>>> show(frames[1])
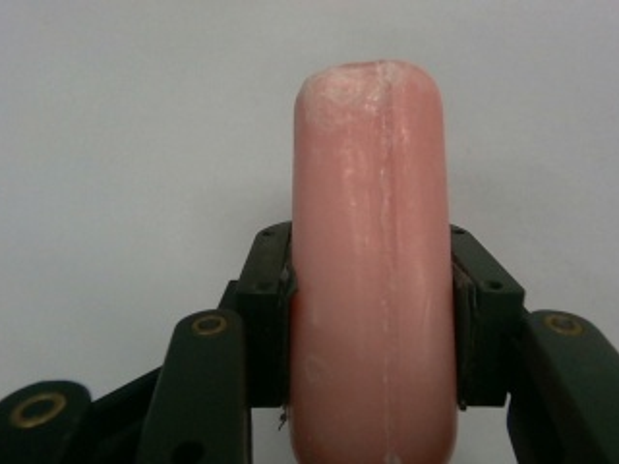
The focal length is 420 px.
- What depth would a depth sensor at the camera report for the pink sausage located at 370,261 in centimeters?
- 7.4 centimetres
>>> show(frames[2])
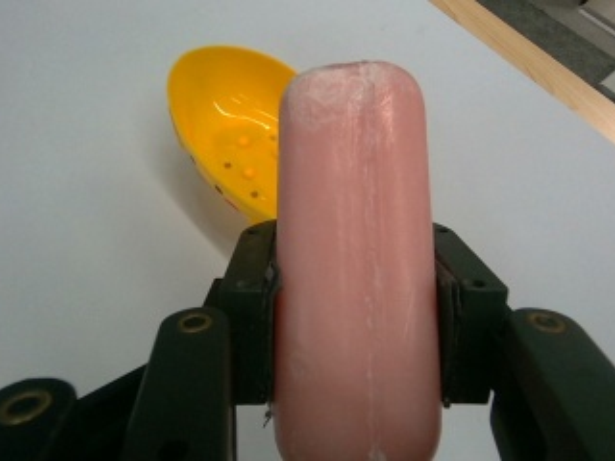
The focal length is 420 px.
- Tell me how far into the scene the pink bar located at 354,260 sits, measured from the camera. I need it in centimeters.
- 7.5 centimetres
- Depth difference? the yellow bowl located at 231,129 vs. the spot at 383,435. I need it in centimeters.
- 16.6 centimetres
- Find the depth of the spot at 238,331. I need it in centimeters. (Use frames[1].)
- 6.9 centimetres
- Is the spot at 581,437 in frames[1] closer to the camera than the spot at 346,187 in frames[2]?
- yes
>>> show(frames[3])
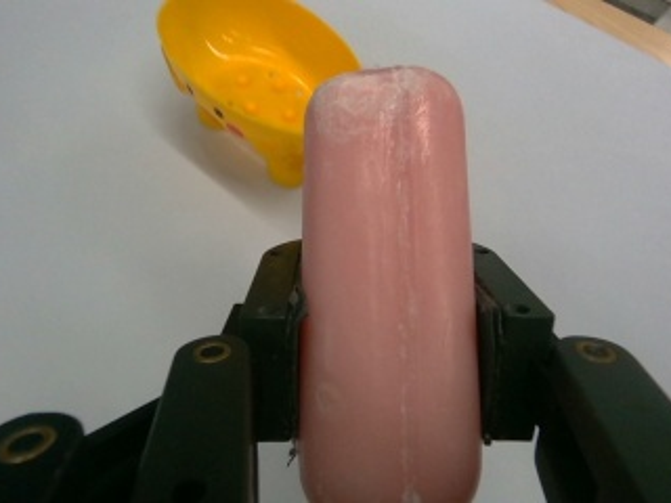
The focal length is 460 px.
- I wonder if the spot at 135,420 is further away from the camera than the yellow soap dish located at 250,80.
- no
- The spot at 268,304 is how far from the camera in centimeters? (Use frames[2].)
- 7.5 centimetres
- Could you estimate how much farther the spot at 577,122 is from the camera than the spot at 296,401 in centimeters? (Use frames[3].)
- 19.2 centimetres
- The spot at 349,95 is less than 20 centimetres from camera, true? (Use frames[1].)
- yes
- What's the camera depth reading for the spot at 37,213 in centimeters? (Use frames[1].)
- 17.6 centimetres
